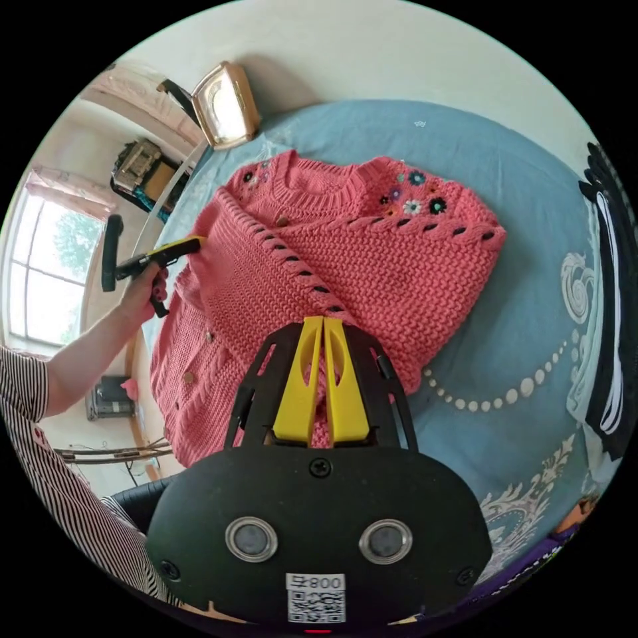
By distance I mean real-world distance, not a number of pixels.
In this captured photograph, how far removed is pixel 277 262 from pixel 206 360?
0.662 feet

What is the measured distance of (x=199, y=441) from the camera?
0.843ft

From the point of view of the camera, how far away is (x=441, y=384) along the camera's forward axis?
15.8 centimetres

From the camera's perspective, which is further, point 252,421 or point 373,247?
point 373,247

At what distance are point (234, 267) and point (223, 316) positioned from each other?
0.075 m

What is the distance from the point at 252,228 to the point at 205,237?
0.489 feet

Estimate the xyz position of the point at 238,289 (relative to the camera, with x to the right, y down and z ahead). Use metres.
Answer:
(-0.113, -0.048, 0.233)

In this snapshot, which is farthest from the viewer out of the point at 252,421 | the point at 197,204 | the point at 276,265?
the point at 197,204

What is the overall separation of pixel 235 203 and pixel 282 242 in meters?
0.197

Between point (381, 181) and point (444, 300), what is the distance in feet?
0.577

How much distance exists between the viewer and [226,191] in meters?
0.327

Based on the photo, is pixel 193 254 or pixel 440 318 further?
pixel 193 254

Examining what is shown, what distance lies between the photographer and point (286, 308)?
0.194 metres

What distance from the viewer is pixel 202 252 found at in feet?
0.980

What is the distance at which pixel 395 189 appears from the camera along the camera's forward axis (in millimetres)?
189

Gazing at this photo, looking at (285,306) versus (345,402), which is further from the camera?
(285,306)

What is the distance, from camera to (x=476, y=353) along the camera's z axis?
14.7 centimetres

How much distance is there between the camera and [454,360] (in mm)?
156

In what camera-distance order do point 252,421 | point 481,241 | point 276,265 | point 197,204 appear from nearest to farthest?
point 252,421, point 481,241, point 276,265, point 197,204

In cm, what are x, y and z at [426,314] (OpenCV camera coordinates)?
(9.2, -0.9, 15.0)

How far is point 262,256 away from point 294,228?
54 millimetres

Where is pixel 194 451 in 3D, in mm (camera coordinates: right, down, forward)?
(-249, 245, 258)

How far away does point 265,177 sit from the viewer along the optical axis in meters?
0.304
